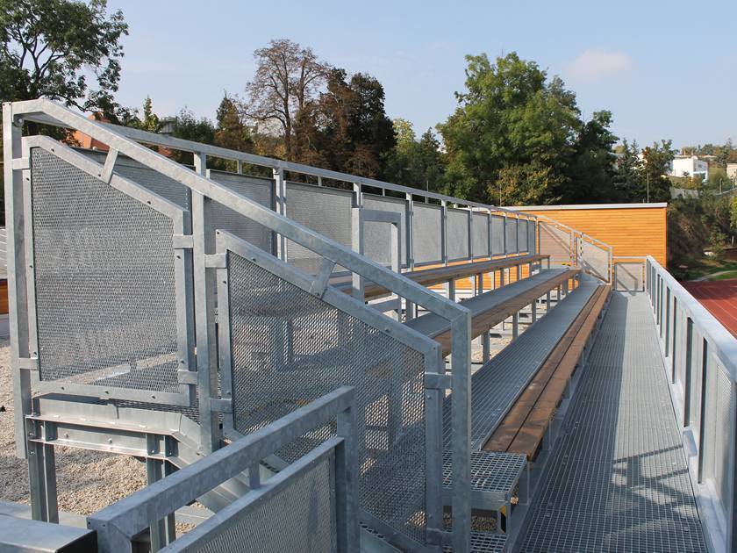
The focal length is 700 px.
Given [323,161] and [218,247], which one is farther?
[323,161]

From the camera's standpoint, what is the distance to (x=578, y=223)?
2494 cm

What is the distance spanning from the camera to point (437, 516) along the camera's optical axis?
2.77 meters

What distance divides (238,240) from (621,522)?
2.60 meters

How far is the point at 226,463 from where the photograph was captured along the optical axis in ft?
4.87

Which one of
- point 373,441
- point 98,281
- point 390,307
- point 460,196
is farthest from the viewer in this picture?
point 460,196

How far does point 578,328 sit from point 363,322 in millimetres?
7119

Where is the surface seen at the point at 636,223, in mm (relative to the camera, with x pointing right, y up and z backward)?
(9268, 1835, -24375)

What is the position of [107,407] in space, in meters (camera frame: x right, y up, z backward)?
(-1.21, -0.61, -3.27)

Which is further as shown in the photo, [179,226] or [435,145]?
[435,145]

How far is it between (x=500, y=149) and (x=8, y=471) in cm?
4253

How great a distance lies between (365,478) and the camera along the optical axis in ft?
8.85

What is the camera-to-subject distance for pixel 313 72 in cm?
3891

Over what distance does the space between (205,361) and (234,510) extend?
5.06 ft

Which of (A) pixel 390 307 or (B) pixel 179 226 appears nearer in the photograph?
(B) pixel 179 226

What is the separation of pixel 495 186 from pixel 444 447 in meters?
43.4

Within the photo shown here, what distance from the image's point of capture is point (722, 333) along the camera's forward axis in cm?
330

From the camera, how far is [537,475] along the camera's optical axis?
456 cm

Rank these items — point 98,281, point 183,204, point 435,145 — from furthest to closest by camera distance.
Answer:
point 435,145 → point 183,204 → point 98,281

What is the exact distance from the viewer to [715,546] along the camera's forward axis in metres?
3.27

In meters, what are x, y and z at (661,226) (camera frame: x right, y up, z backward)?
(10.04, 1.73, -24.11)

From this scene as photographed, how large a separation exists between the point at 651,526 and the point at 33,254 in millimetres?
3410

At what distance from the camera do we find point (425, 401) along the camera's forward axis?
2705mm
